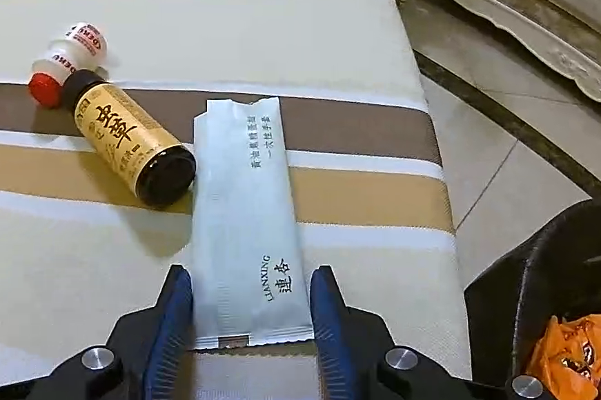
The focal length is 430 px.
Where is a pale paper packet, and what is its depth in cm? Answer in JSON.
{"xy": [245, 250], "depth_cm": 12.8}
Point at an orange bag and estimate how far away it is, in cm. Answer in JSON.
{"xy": [575, 356], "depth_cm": 16.9}
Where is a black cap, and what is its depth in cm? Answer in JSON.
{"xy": [84, 78], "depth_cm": 16.3}
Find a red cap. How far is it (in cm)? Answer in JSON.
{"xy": [45, 88], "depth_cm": 16.6}
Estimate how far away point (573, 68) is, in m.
1.088
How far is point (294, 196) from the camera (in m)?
0.148
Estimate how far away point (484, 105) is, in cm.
112.0
